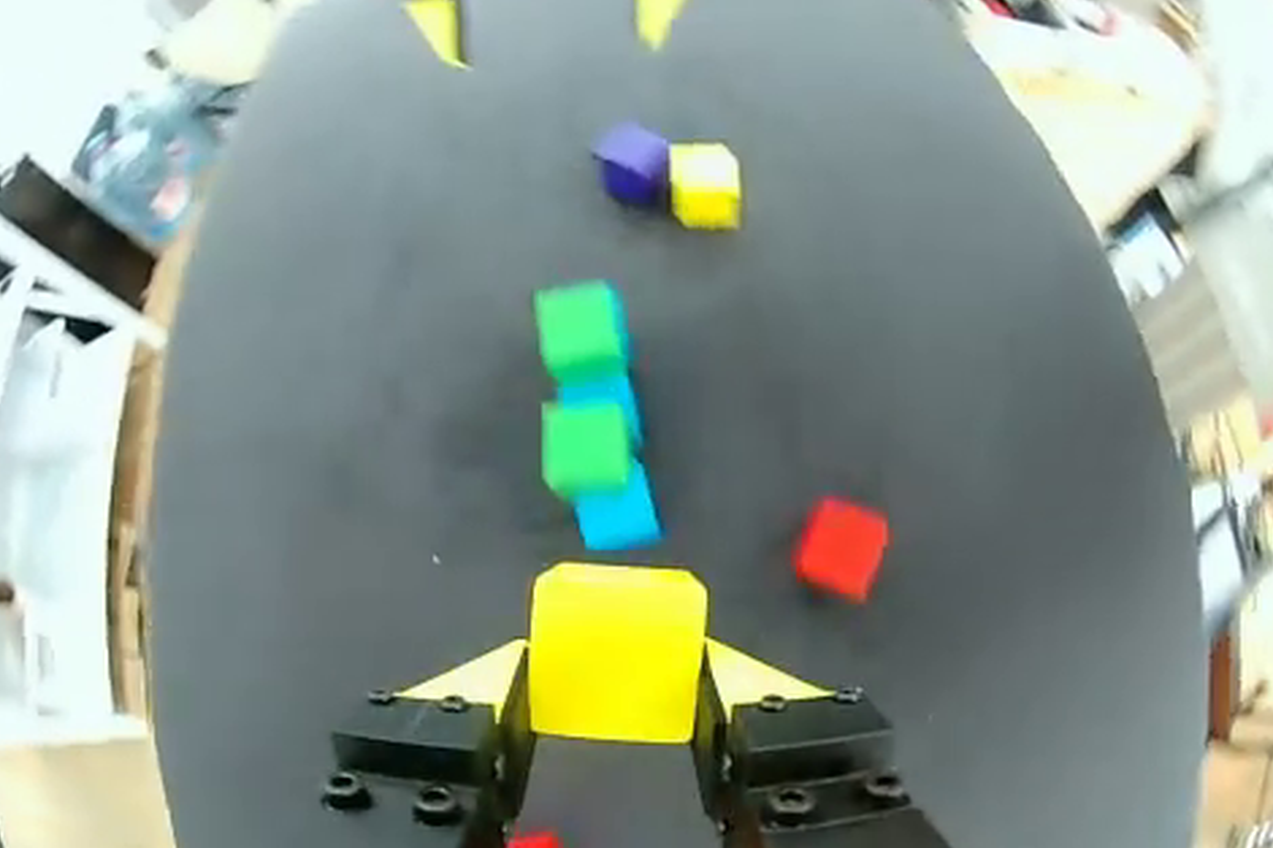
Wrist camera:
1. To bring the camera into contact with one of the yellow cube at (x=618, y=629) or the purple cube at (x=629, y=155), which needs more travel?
The purple cube.
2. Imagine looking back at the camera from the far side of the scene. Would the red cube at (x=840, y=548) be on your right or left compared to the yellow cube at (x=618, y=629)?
Left.
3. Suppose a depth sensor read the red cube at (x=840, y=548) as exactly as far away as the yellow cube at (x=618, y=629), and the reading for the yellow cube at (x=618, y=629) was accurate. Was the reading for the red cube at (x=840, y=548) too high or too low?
Too low.
